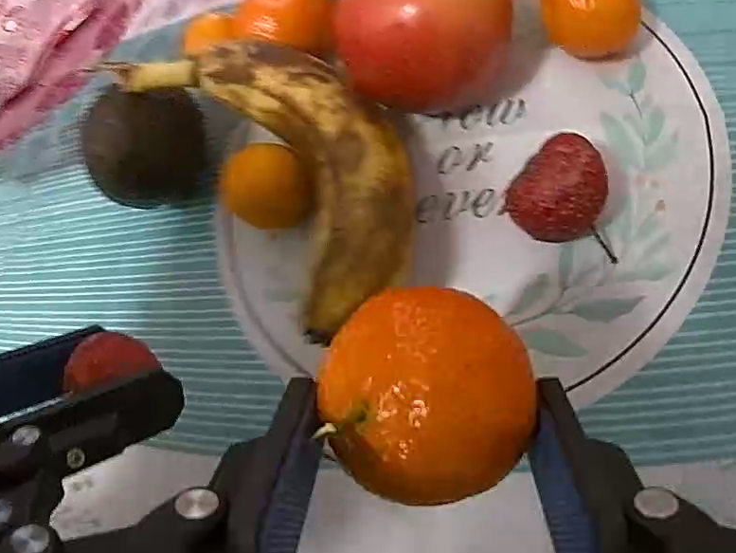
In a mirror-image copy of this photo, is the orange at pixel (423, 386) to the left or right of the dark avocado at pixel (145, 142)? Answer: left
Should I tell a person facing the camera to turn to their right from the orange at pixel (423, 386) to find the dark avocado at pixel (145, 142)? Answer: yes
First claim: the orange at pixel (423, 386) is not nearer the camera than the dark avocado at pixel (145, 142). Second claim: the dark avocado at pixel (145, 142) is not nearer the camera than the orange at pixel (423, 386). Which is accurate, the second claim or the first claim? Answer: the second claim
